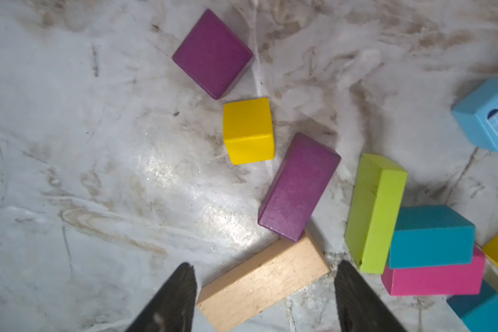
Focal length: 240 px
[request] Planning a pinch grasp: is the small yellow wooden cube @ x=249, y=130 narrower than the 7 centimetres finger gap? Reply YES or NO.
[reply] YES
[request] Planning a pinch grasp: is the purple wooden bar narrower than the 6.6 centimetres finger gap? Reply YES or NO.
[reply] YES
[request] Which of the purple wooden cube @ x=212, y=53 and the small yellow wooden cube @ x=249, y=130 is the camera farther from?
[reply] The small yellow wooden cube
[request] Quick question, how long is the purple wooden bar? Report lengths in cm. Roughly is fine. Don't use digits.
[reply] Six centimetres
